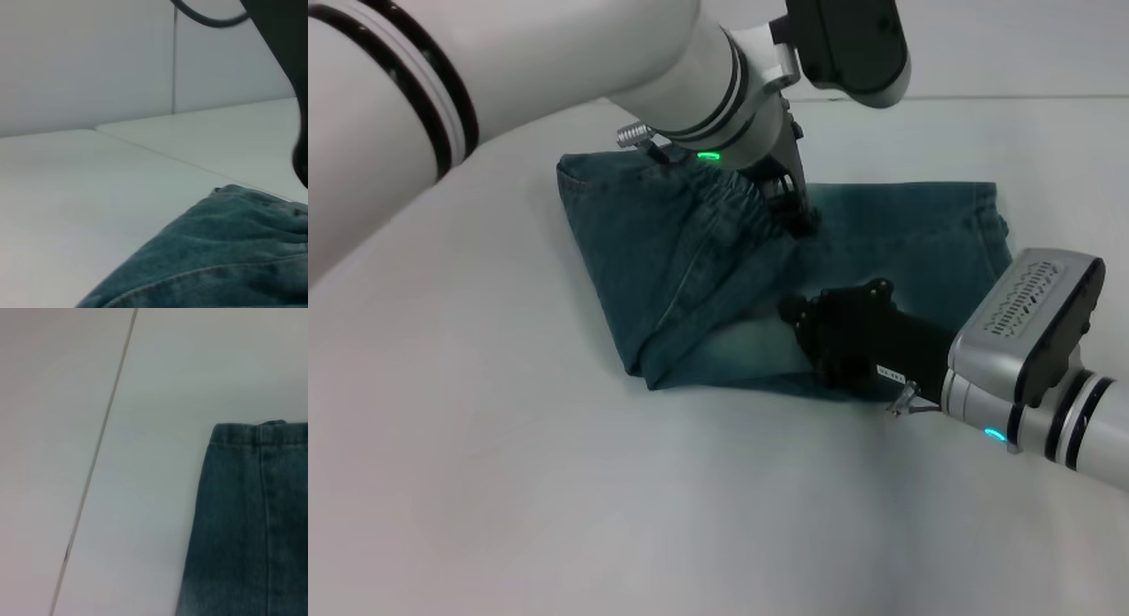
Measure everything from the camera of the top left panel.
the depth at the shorts at (235, 294)? Roughly is fine. Tell me briefly.
It's about 257 millimeters away.

the depth at the pale panelled wall at (59, 49)? Roughly is fine. Tell me briefly.
It's about 789 millimeters away.

the depth at the spot at pixel (59, 257)? Roughly is fine. Tell me briefly.
It's about 384 millimeters away.

the depth at the spot at pixel (121, 18)? Roughly is fine. Tell me briefly.
It's about 841 millimeters away.

the depth at the spot at pixel (226, 223)? Roughly is fine. Tell me briefly.
It's about 325 millimeters away.

